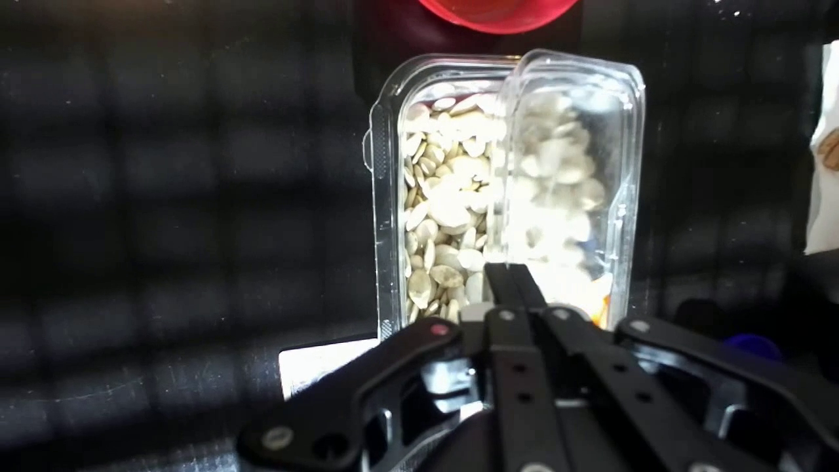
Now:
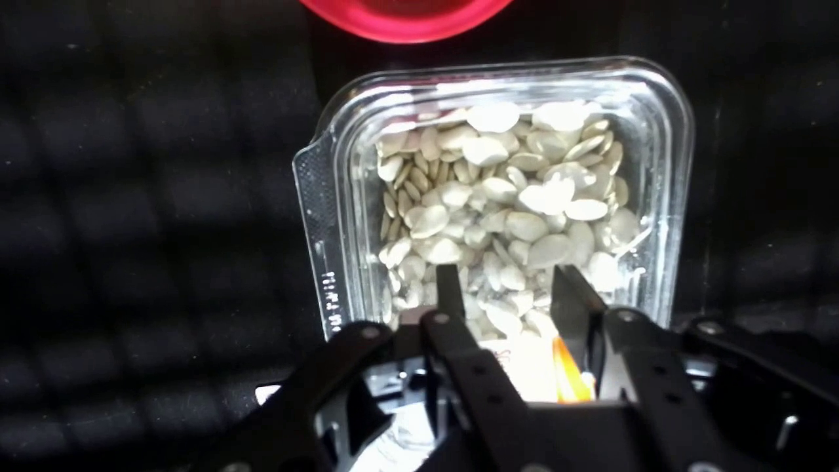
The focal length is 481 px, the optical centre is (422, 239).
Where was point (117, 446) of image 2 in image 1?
[109, 425]
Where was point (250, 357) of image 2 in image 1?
[279, 319]
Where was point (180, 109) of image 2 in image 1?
[259, 73]
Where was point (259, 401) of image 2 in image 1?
[283, 368]
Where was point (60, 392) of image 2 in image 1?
[57, 361]
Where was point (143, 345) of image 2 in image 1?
[169, 306]
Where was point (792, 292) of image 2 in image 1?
[703, 266]
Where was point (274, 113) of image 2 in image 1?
[343, 87]
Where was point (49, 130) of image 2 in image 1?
[123, 76]
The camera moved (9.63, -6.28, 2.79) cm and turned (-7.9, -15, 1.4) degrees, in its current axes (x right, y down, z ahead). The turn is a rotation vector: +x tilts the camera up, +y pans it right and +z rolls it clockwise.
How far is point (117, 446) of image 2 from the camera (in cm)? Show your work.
Match in image 1: (109, 425)
Lens distortion: small
With the camera's turn undone = (109, 425) rotated by (7.9, 15, -1.4) degrees = (277, 340)
Parallax in x = 277 − 117 = 160 px
Pixels from centre = 277 − 422 = -145 px
Depth = (focal length × move right − pixels from centre × move ahead) ÷ parallax = (481 × 9.63 − (-145) × 2.79) ÷ 160 = (4632.03 − (-404.55)) ÷ 160 = 5036.58 ÷ 160 = 31.5 cm
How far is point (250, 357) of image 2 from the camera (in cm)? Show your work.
Match in image 1: (279, 319)
Lens distortion: small
With the camera's turn undone = (279, 319) rotated by (7.9, 15, -1.4) degrees = (411, 252)
Parallax in x = 411 − 250 = 161 px
Pixels from centre = 411 − 422 = -11 px
Depth = (focal length × move right − pixels from centre × move ahead) ÷ parallax = (481 × 9.63 − (-11) × 2.79) ÷ 161 = (4632.03 − (-30.69)) ÷ 161 = 4662.72 ÷ 161 = 29.0 cm
